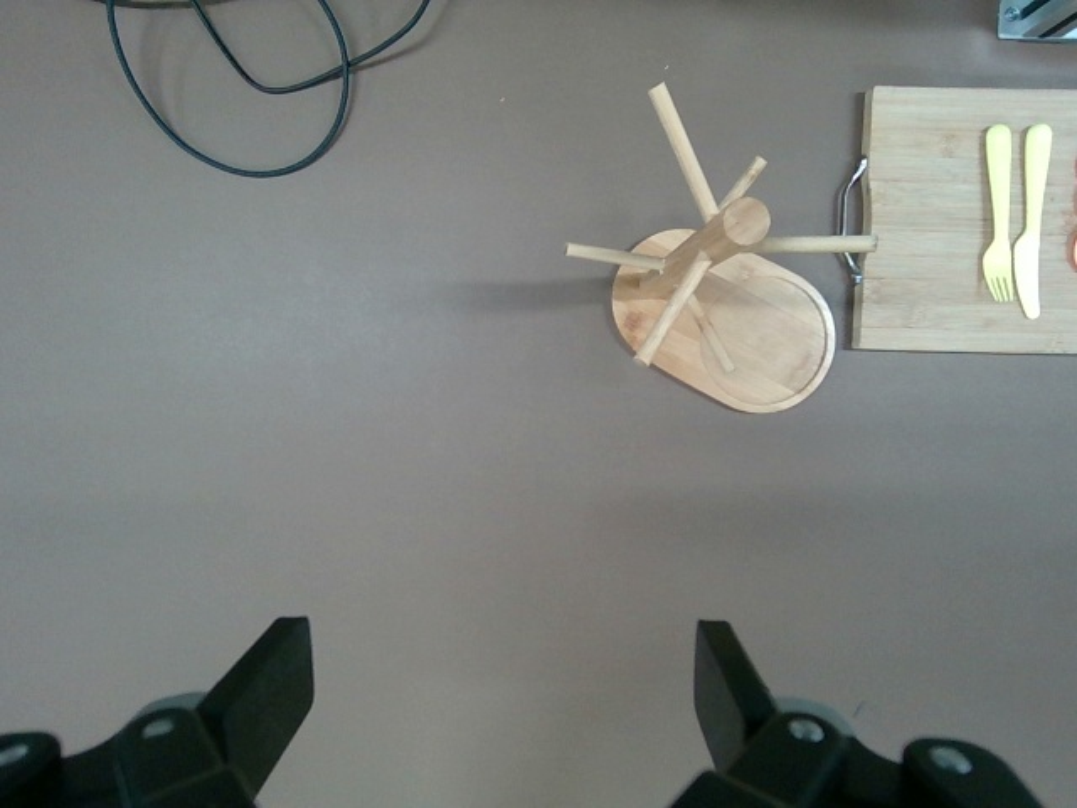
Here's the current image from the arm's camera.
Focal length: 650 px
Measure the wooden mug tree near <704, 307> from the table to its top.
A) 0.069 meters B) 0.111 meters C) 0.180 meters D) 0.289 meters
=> D) 0.289 meters
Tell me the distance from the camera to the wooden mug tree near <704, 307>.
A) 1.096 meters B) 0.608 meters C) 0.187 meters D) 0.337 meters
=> B) 0.608 meters
